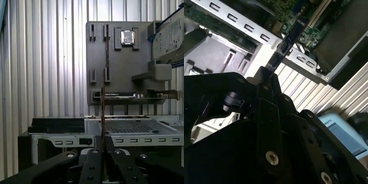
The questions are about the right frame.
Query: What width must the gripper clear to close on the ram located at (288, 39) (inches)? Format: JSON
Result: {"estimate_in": 0.4}
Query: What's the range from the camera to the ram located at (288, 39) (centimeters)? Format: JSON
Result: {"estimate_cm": 14.3}
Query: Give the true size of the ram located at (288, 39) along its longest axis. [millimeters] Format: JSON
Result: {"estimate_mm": 54}
